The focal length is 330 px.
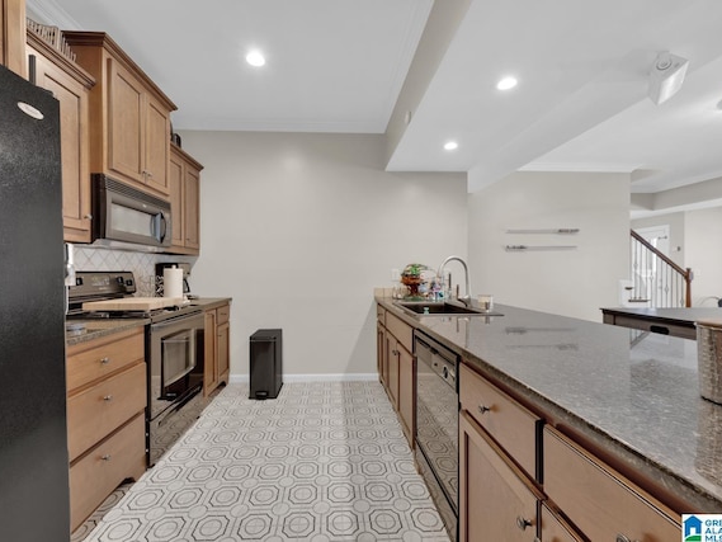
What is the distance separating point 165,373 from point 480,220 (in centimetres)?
393

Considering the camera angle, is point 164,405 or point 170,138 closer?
point 164,405

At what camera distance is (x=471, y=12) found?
135cm

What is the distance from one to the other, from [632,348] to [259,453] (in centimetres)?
205

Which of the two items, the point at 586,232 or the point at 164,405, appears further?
the point at 586,232

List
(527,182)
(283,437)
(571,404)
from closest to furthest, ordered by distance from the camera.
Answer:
1. (571,404)
2. (283,437)
3. (527,182)

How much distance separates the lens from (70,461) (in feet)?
4.31

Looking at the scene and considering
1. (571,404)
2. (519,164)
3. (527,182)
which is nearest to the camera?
(571,404)

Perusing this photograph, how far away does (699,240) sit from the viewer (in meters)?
6.71

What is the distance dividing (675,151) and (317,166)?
14.7 feet

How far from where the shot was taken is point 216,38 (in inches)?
87.2

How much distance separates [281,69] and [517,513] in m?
2.94

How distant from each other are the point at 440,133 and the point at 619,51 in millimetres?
1152

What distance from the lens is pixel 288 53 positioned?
2.37 meters

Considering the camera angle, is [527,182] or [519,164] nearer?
[519,164]

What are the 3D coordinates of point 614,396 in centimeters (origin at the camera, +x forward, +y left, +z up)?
(71, -52, -26)

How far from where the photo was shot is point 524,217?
4523 mm

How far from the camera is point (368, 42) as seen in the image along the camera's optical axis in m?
2.27

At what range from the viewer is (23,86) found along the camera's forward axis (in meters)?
0.87

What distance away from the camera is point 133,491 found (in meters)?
1.73

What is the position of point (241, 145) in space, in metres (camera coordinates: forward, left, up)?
(3.46, 1.27, 1.33)

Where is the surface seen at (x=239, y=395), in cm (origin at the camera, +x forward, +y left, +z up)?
(309, 116, -118)

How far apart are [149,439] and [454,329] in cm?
184
